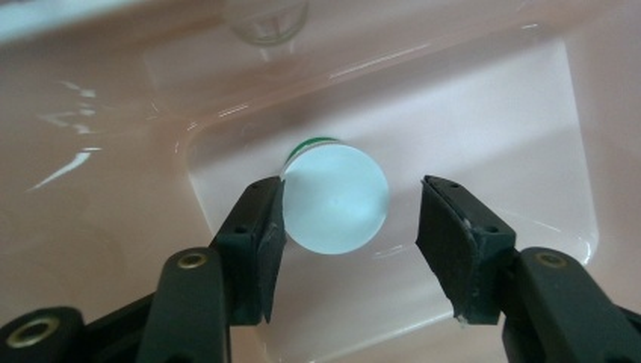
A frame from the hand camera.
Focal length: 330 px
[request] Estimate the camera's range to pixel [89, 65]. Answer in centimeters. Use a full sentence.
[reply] Measured from the camera, pixel [89, 65] is 14.8 centimeters away.
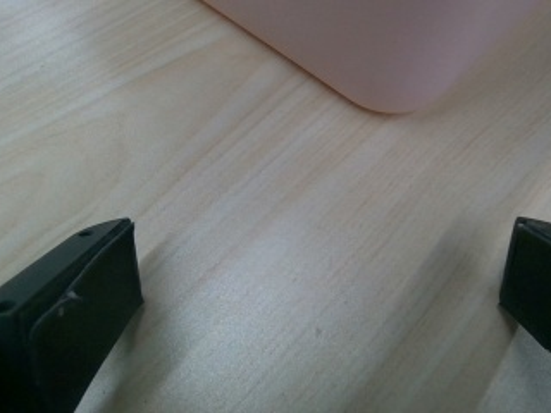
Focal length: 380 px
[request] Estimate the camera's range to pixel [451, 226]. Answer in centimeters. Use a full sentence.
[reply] Measured from the camera, pixel [451, 226] is 10.6 centimeters away.
